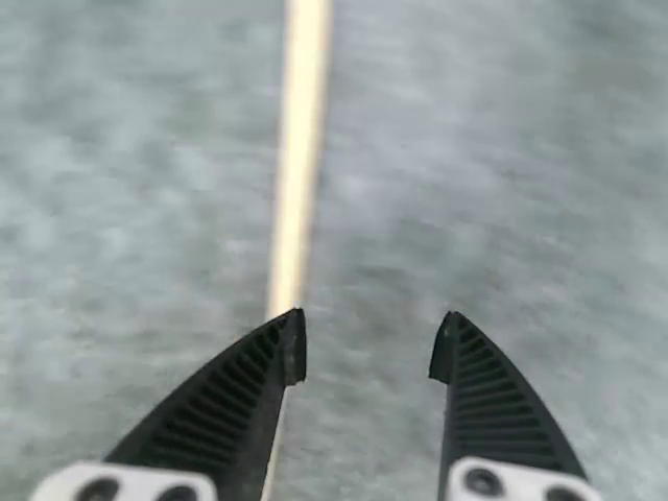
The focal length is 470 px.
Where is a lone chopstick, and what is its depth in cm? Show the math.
Position in the image: (297, 157)
Endpoints: (280, 158), (317, 160)
Size in pixels = sqrt((317 - 280)^2 + (160 - 158)^2) = 37 px
Real size: about 1.0 cm
Distance = focal length * real size / size in pixels = 470 * 1.0 / 37 = 12.7 cm
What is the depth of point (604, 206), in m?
0.144
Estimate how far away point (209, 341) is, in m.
0.151
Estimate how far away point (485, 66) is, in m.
0.126
